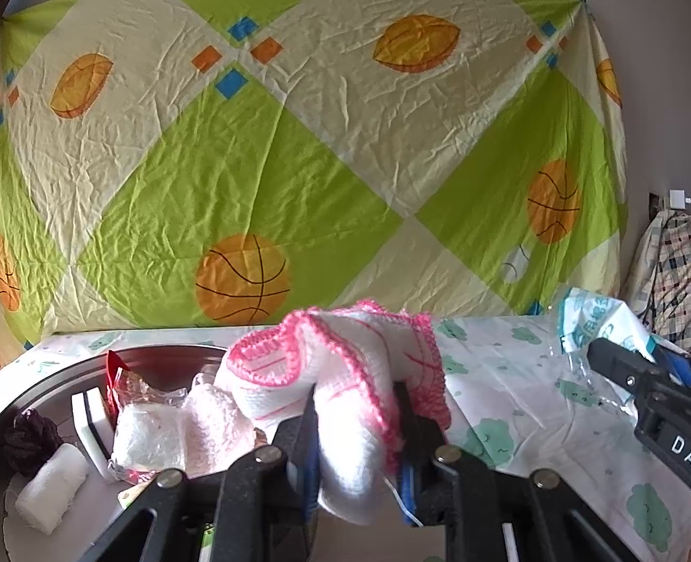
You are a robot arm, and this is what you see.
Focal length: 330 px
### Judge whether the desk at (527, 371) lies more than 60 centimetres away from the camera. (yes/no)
No

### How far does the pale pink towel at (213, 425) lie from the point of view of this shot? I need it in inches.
7.0 inches

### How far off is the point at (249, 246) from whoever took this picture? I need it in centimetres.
45.1 centimetres

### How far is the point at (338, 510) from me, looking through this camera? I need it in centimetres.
8.3 centimetres

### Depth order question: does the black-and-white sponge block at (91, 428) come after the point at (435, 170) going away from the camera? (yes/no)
No

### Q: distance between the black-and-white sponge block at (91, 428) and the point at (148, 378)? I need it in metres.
0.124 metres

